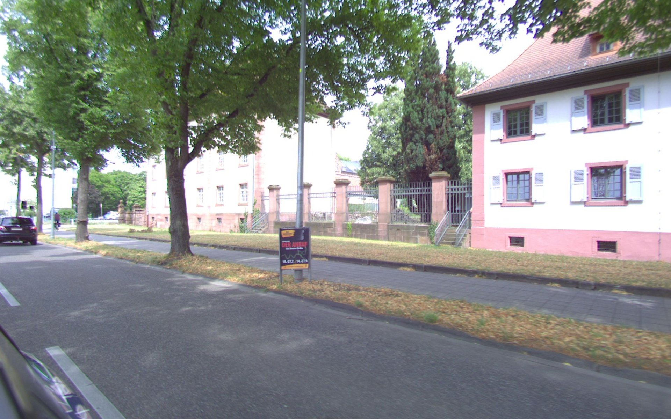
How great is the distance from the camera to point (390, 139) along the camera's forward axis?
39233 mm

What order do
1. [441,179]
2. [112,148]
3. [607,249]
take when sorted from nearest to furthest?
[607,249], [441,179], [112,148]

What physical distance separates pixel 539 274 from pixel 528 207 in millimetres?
9061

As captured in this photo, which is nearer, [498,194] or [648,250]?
[648,250]

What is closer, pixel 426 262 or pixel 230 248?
pixel 426 262

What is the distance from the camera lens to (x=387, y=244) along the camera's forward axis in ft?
56.0

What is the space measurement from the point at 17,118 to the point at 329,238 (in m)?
23.2

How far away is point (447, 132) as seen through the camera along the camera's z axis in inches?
753

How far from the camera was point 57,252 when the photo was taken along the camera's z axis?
52.5 ft

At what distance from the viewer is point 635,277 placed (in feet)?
23.6

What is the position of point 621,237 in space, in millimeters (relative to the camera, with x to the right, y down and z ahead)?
(11146, 1080, 13341)

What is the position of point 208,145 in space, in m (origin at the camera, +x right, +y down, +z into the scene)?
(-3.98, -1.98, 11.36)

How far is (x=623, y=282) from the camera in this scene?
22.0 ft

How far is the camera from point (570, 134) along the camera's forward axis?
574 inches

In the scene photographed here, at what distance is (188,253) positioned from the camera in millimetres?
10998

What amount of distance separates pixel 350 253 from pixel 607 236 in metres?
10.2

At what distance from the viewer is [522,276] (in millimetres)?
7661

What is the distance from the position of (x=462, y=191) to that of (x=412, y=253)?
7.18m

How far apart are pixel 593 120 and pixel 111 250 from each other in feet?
70.9

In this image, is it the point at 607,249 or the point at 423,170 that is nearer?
the point at 607,249

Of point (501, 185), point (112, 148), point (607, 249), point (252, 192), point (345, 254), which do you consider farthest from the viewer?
point (252, 192)

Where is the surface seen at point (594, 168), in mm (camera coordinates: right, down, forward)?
(10689, -1559, 14124)

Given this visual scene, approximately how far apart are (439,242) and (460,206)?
2.17 m
